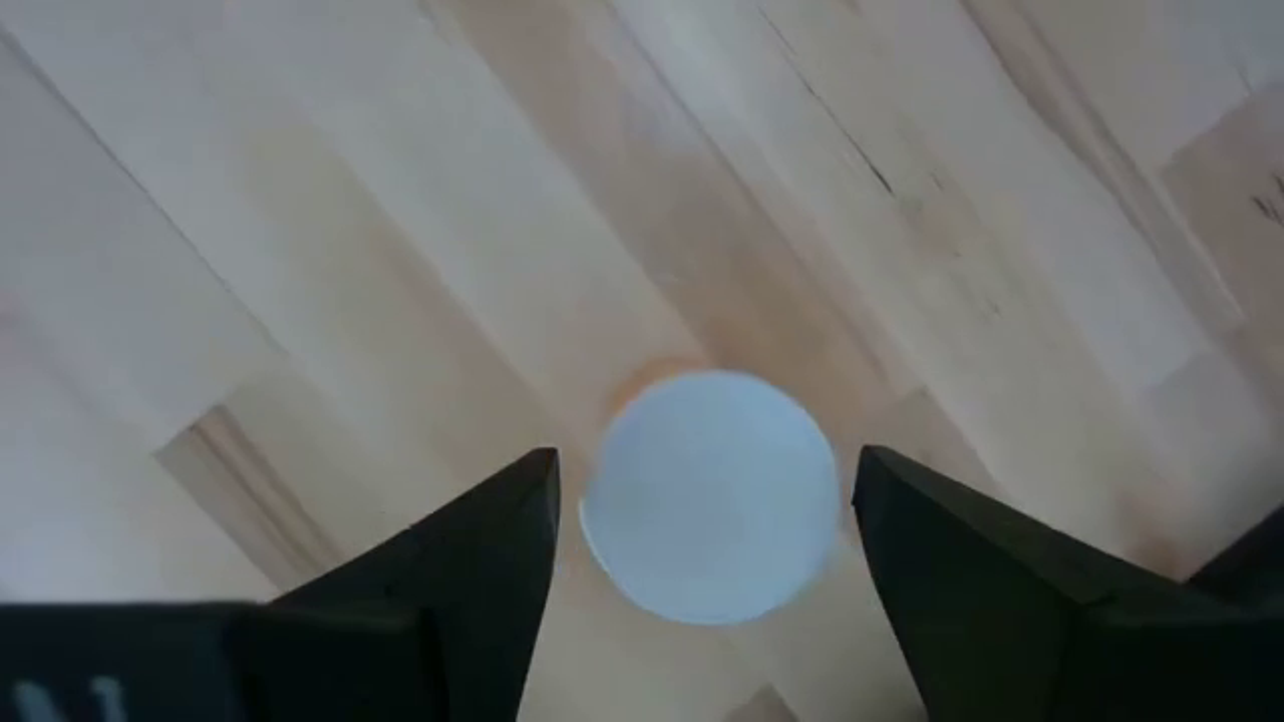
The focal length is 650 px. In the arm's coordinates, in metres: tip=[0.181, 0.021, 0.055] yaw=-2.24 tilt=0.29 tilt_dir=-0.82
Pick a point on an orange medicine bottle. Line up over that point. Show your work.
Orange medicine bottle: at (707, 498)
Going straight down, the gripper lands at: (713, 473)
Gap right in the picture ≈ 0.000 m
Gap up in the picture ≈ -0.004 m
Picture right, in the arm's axes = (cos(yaw), sin(yaw)) = (cos(-2.24), sin(-2.24)) = (-0.620, -0.784)
Picture up, in the arm's axes = (-sin(yaw), cos(yaw)) = (0.784, -0.620)
Move = gap right × picture right + gap up × picture up = 0.000 × (-0.620, -0.784) + (-0.004) × (0.784, -0.620) = (-0.003, 0.002) m
Target = tip + move = (0.181, 0.021) + (-0.003, 0.002) = (0.178, 0.023) m
Distance to move = √((-0.003)² + 0.002²) = 0.004 m
Lined up before moving (within 0.02 m)? 0.004 < 0.02, so yes
